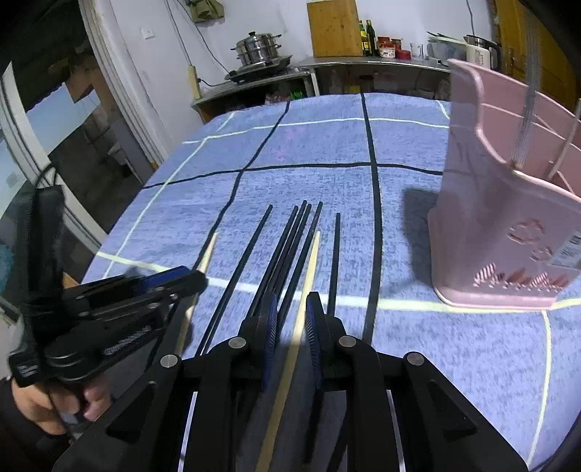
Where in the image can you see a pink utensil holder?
(508, 203)

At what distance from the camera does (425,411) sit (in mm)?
40

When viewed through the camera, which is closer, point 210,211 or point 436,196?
point 436,196

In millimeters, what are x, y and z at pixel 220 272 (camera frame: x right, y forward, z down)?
(-61, 192, 25)

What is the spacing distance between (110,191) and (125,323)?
346.3cm

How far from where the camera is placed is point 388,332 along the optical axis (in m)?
0.13

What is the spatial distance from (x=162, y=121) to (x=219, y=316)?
1.23 meters

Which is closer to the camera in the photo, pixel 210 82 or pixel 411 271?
pixel 411 271

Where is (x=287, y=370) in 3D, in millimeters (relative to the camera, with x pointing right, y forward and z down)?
(-1, 128, 81)

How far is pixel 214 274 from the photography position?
0.19 metres

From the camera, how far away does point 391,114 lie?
312mm

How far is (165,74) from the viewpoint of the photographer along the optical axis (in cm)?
81.8

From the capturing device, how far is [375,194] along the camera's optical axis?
0.659 ft

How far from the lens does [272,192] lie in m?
0.24

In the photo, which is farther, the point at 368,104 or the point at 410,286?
the point at 368,104

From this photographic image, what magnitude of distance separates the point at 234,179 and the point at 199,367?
24.9cm

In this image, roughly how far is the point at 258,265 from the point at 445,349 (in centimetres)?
15.7

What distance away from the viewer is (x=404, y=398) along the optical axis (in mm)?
53
